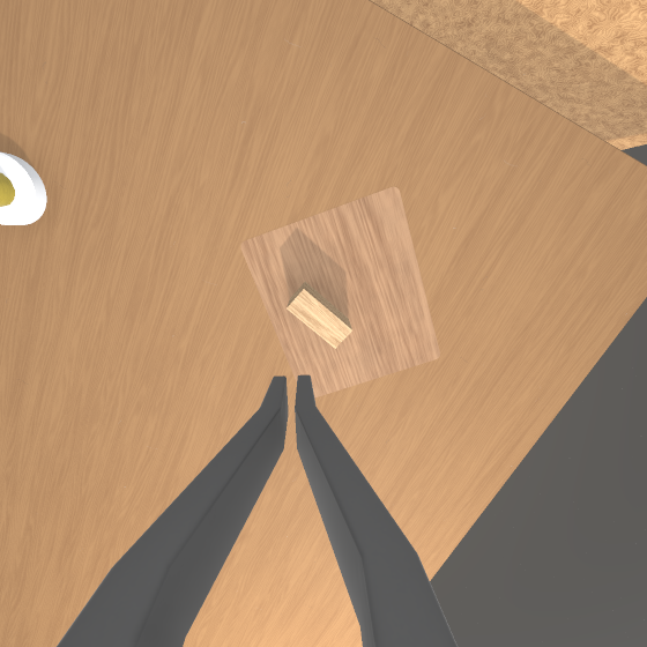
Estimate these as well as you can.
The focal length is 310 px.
(1) From this vantage point, how far off is the block seen at (319, 314)? Give it in centimeters. Round it.
Solution: 43 cm
(2) Depth reading at the spot at pixel (139, 94)? Give it in centimeters. Round it.
Solution: 39 cm
(3) depth of the spot at pixel (47, 275)
Give it in centimeters. Round it.
Solution: 46 cm
(4) Does the spot at pixel (520, 634) fall at a range of less than 80 cm from the camera? (Y/N)
Solution: N
(5) how far between the block seen at (319, 314) and the spot at pixel (520, 634)
Give it in centimeters. Round it.
Solution: 273 cm
(6) I'd like to know the distance between the spot at pixel (214, 305) and the spot at pixel (166, 10). Give it in centimeters. Round it.
Solution: 36 cm
(7) Camera-to-spot at pixel (166, 10) range? Give it in centimeters. Round it.
Solution: 37 cm
(8) How much distance separates the camera from the spot at pixel (536, 562)? Give it in centimeters. Round it.
Solution: 175 cm
